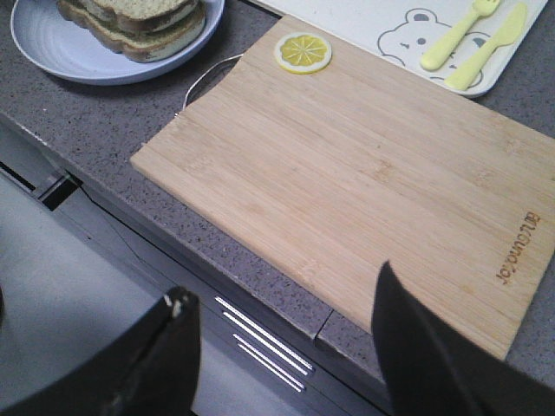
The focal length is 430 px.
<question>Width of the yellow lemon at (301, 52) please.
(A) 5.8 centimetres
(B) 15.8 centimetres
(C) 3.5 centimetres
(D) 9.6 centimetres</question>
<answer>A</answer>
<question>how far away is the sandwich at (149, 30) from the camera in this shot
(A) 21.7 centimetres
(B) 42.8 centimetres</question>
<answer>B</answer>
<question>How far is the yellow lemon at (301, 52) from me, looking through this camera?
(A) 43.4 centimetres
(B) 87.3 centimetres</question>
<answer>A</answer>
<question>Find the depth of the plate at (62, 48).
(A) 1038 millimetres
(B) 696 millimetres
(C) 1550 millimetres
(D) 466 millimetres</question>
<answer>D</answer>
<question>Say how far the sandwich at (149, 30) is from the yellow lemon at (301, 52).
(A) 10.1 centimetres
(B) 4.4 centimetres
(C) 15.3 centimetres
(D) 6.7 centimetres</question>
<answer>C</answer>
